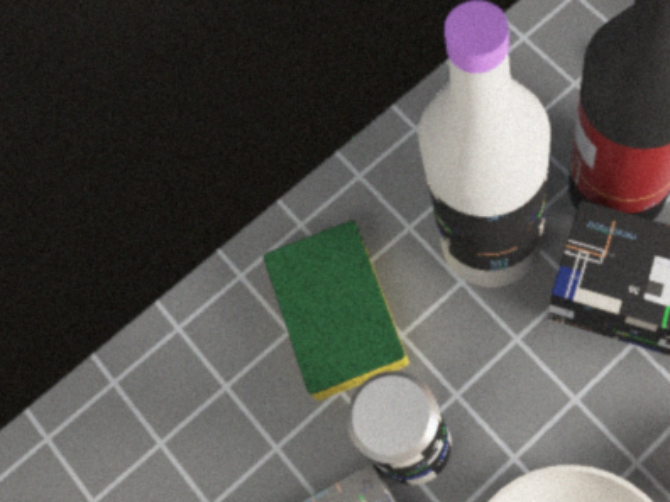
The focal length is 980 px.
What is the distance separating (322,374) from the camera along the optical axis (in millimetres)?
689

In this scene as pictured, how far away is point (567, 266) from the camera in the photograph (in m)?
0.64

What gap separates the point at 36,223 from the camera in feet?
3.99

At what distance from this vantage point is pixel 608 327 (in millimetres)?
666

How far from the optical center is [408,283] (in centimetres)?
73.1

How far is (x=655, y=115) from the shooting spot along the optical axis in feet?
1.76

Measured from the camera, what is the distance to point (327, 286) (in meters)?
0.71

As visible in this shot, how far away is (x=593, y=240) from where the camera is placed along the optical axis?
64.6 cm
